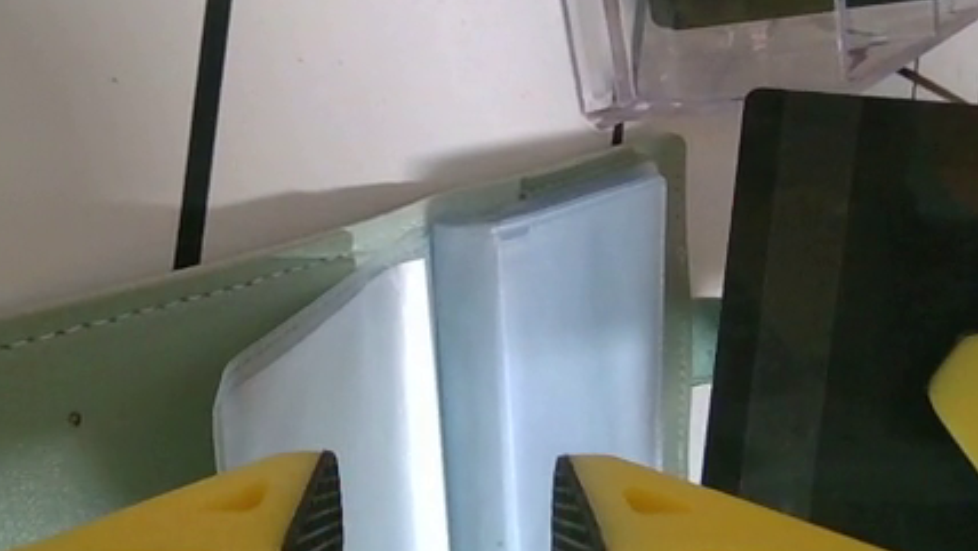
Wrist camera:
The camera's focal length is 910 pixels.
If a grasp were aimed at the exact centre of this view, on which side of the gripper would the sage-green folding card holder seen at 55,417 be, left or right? left
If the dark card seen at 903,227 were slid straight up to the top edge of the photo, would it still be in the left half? no
